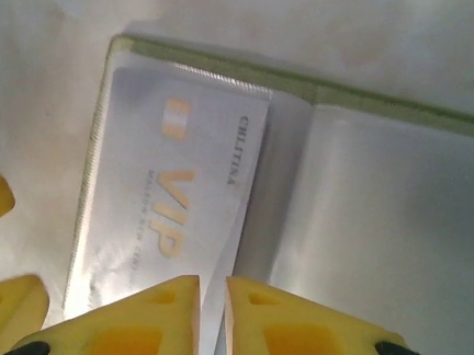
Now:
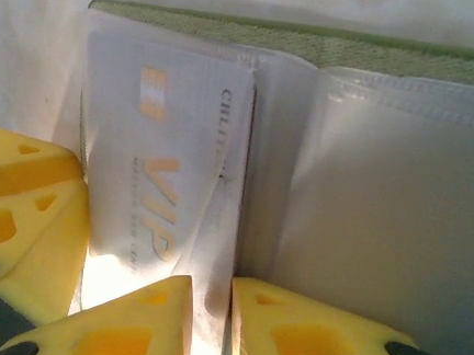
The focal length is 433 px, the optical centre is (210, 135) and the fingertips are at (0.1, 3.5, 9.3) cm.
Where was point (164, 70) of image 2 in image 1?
[188, 98]
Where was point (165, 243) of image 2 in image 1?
[171, 242]
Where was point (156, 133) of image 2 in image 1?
[175, 147]
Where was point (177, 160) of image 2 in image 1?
[193, 172]
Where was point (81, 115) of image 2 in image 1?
[92, 131]
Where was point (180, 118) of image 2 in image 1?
[200, 138]
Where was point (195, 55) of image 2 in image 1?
[217, 88]
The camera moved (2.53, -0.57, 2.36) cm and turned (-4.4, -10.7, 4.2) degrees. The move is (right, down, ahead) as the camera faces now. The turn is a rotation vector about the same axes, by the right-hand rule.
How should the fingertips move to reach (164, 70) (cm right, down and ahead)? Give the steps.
In image 1: (188, 98)
Lens distortion: small
Corrected for the turn = (188, 98) rotated by (4.4, 10.7, -4.2) degrees = (265, 62)
Shift in x = 265 - 164 = 101 px
Pixels from centre = 265 - 210 = 55 px
Depth = (focal length * move right - pixels from centre * move ahead) / shift = (433 * 2.53 - 55 * 2.36) / 101 = (1095.49 - 129.8) / 101 = 965.69 / 101 = 9.6 cm
Right of the camera = (x - centre x) * depth / focal length = (164 - 210) * 9.6 / 433 = -1.0 cm
Down from the camera = (y - centre y) * depth / focal length = (70 - 135) * 9.6 / 433 = -1.4 cm
Offset = (right, down, depth) - fingertips = (-1.0, -1.4, 9.6) - (0.1, 3.5, 9.3) = (-1.1, -4.9, 0.3) cm
Between the fingers? no
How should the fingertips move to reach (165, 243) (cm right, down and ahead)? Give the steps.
In image 1: (171, 242)
Lens distortion: small
Corrected for the turn = (171, 242) rotated by (4.4, 10.7, -4.2) degrees = (259, 207)
Shift in x = 259 - 165 = 94 px
Pixels from centre = 259 - 210 = 49 px
Depth = (focal length * move right - pixels from centre * move ahead) / shift = (433 * 2.53 - 49 * 2.36) / 94 = (1095.49 - 115.64) / 94 = 979.85 / 94 = 10.4 cm
Right of the camera = (x - centre x) * depth / focal length = (165 - 210) * 10.4 / 433 = -1.1 cm
Down from the camera = (y - centre y) * depth / focal length = (243 - 135) * 10.4 / 433 = 2.6 cm
Offset = (right, down, depth) - fingertips = (-1.1, 2.6, 10.4) - (0.1, 3.5, 9.3) = (-1.2, -0.9, 1.1) cm
Between the fingers? maybe
